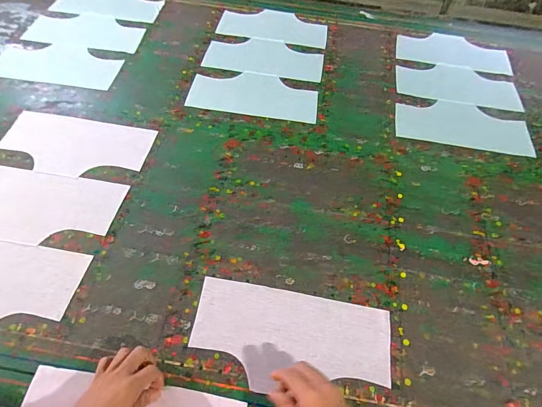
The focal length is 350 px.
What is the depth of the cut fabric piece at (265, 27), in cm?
100.5
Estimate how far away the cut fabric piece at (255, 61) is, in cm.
92.9
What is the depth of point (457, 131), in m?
0.803
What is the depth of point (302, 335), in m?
0.539
